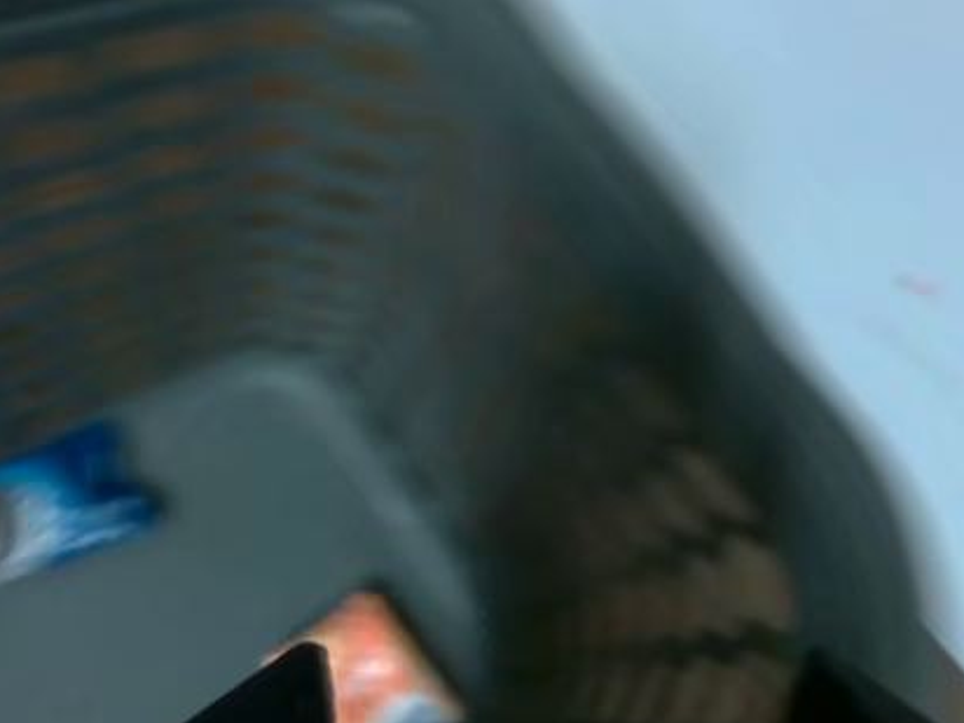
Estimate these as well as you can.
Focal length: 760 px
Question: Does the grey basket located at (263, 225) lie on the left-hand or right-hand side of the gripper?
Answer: left

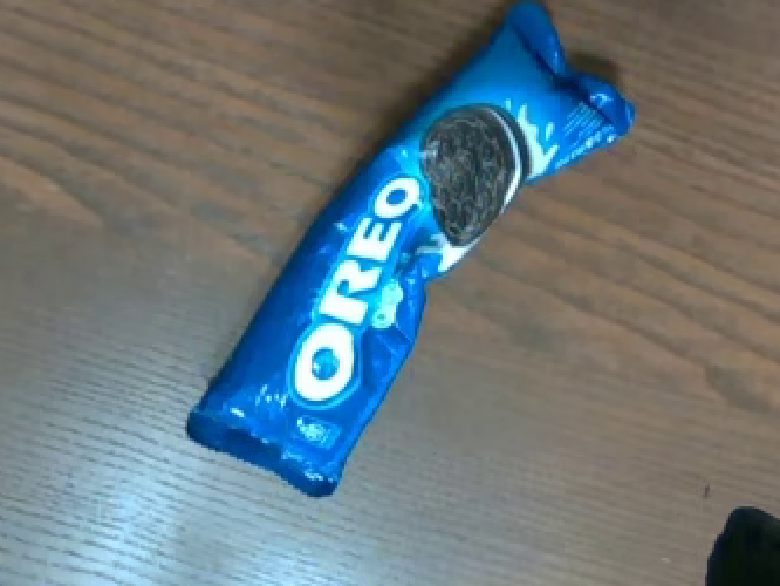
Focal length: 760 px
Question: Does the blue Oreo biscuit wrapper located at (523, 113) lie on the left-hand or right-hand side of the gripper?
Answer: right

